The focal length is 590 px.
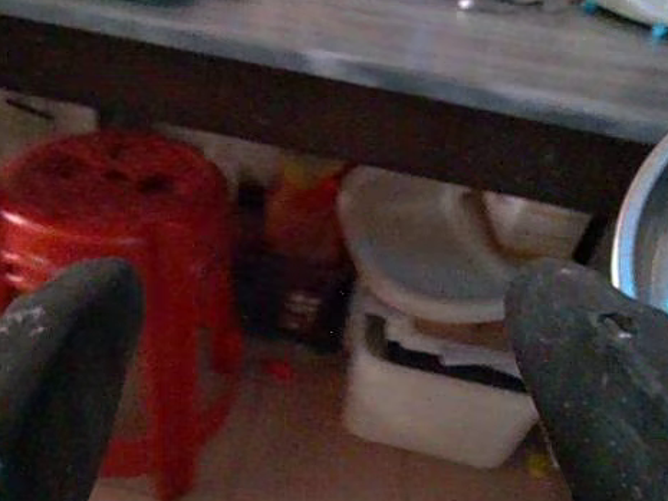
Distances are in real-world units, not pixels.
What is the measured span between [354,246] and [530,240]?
0.310 m

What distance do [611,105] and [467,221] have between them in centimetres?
62.5

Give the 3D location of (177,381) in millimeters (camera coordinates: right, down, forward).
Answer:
(-201, 168, 739)

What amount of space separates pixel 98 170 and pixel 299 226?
0.421 m

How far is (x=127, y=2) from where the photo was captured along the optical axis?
1.507 ft

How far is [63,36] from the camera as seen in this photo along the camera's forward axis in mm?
463

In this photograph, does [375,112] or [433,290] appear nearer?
[375,112]

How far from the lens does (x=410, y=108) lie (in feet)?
1.530

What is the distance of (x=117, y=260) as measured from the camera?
0.094 m

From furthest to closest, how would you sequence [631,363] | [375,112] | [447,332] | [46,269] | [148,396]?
1. [447,332]
2. [148,396]
3. [46,269]
4. [375,112]
5. [631,363]

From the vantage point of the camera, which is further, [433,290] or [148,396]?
[433,290]

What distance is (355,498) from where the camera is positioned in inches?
36.15

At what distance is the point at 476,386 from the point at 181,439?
438 mm

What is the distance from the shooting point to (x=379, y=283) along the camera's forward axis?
35.72 inches

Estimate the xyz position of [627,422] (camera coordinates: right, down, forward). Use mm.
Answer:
(34, 20, 70)

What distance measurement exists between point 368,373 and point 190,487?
12.59 inches

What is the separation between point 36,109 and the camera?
100.3 cm

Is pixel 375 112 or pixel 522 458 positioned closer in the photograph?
pixel 375 112

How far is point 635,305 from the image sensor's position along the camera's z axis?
0.082 metres

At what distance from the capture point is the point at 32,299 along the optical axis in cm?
7.4

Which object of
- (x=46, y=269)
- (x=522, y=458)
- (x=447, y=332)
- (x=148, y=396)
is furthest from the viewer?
(x=522, y=458)

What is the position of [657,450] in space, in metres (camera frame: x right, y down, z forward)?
(0.035, 0.021, 0.065)
